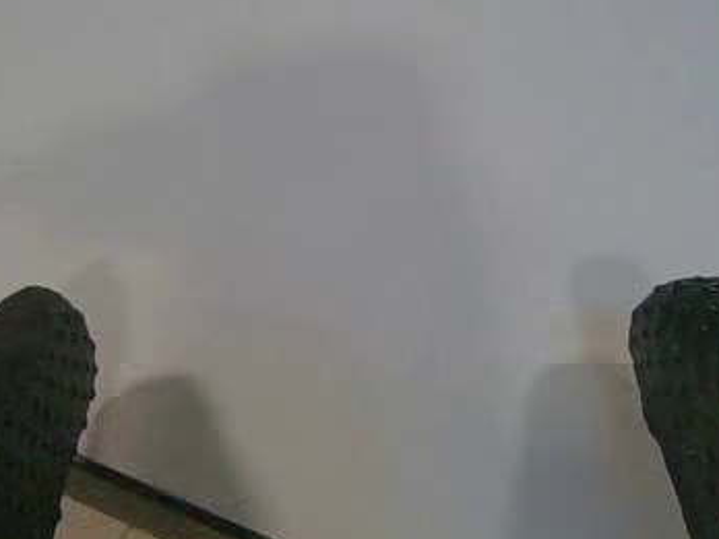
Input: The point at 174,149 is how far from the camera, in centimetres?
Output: 14.2
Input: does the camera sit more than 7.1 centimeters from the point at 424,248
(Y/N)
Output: Y
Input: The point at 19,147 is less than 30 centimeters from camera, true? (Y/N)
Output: Y
